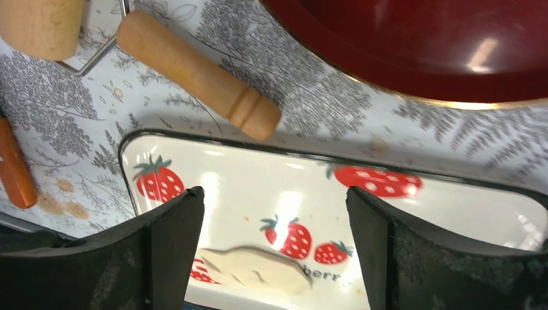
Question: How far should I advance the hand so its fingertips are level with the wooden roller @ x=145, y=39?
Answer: 86 mm

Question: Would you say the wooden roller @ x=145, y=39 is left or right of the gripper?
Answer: left

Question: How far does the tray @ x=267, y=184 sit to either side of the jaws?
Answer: 8 mm to the left

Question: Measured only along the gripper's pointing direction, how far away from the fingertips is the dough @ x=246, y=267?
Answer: 26 mm

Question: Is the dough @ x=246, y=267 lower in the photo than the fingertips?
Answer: yes

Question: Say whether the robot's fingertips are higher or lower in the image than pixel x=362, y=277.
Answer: higher

